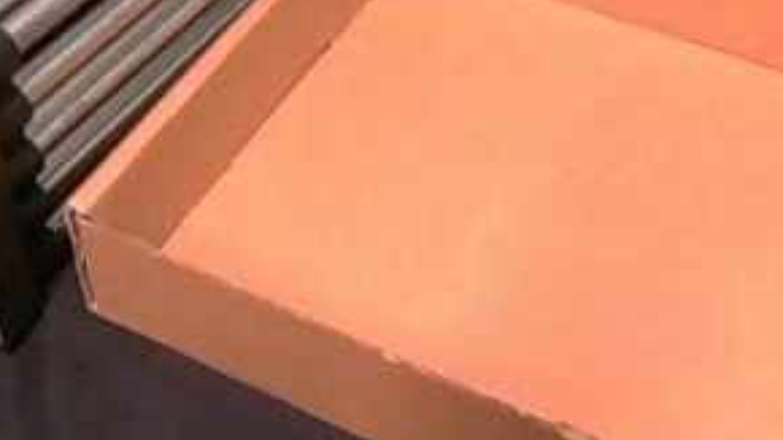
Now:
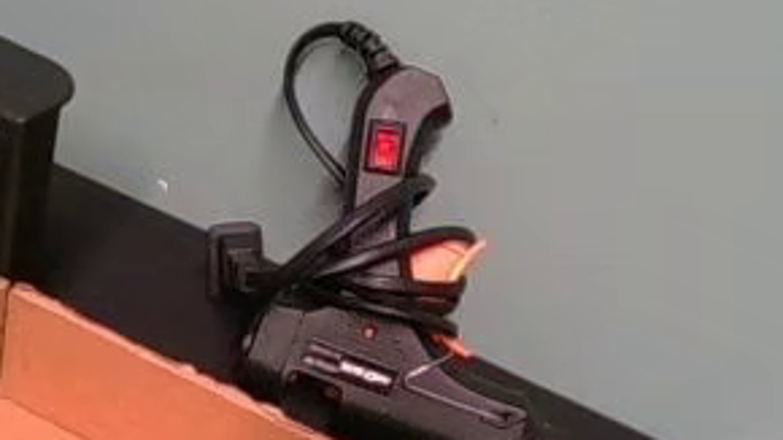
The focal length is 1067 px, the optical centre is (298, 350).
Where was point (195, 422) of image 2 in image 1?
out of view
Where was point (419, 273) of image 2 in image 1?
out of view
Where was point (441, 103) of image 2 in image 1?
out of view
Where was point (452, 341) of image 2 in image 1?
out of view
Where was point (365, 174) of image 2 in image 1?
out of view
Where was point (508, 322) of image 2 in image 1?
out of view
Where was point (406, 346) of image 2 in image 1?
out of view
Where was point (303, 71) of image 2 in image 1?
out of view
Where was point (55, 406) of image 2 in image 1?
out of view
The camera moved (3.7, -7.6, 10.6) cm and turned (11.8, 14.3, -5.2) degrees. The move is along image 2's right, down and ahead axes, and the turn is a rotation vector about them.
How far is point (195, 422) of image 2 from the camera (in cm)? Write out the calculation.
Same point in image 1: out of view, so can't triangulate
Estimated depth ≈ 27.9 cm
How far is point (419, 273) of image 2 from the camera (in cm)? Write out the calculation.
Same point in image 1: out of view, so can't triangulate
Estimated depth ≈ 31.7 cm
